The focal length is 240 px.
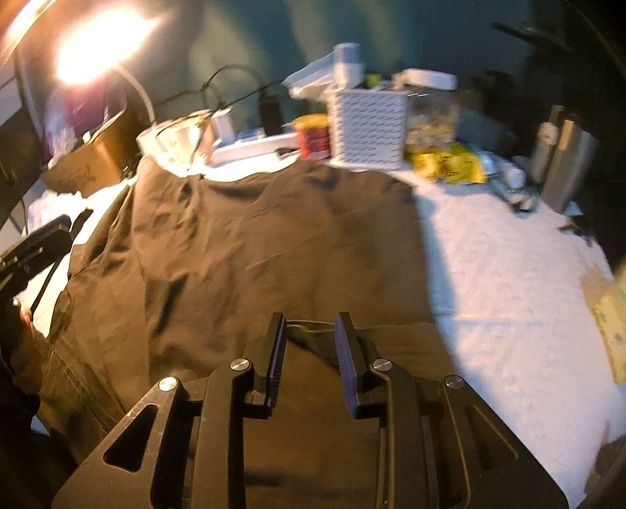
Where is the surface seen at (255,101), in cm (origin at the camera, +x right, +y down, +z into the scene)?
(-9.4, -26.6, 34.9)

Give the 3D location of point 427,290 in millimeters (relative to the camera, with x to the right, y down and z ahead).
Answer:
(93, 28, 173)

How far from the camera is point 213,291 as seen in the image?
20.6 centimetres

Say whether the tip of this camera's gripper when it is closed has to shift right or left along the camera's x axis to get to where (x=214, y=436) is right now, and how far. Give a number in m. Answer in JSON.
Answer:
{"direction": "left", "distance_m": 0.024}

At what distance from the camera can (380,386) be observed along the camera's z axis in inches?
2.74

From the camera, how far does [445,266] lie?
0.204 m

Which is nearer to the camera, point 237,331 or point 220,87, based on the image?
point 237,331

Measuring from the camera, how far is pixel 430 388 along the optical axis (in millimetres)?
65

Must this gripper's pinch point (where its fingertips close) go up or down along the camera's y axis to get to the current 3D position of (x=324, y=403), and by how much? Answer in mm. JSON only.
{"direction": "down", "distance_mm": 62}

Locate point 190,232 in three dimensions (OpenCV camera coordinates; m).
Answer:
(-0.140, -0.027, 0.258)

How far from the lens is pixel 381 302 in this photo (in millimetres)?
177

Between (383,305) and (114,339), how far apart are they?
0.860 feet

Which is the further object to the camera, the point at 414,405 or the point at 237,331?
the point at 237,331

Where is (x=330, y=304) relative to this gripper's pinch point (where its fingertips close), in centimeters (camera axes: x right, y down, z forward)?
(1.5, 0.2, 5.6)

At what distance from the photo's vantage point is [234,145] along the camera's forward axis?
1.205ft

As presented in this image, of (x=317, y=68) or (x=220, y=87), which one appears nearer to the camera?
(x=317, y=68)

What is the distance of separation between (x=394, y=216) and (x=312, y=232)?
0.084 metres

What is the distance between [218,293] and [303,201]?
0.425 ft

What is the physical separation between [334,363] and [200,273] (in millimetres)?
148

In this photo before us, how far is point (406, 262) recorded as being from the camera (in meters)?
0.193

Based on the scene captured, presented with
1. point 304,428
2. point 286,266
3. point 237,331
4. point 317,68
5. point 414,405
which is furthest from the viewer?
point 317,68

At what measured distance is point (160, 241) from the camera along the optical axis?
23.7cm

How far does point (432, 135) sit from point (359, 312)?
24.7cm

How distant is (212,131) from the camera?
35.4 cm

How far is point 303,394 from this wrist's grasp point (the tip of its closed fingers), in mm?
61

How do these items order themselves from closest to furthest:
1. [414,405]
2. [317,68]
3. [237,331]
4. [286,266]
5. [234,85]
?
1. [414,405]
2. [237,331]
3. [286,266]
4. [317,68]
5. [234,85]

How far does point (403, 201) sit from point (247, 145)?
274 mm
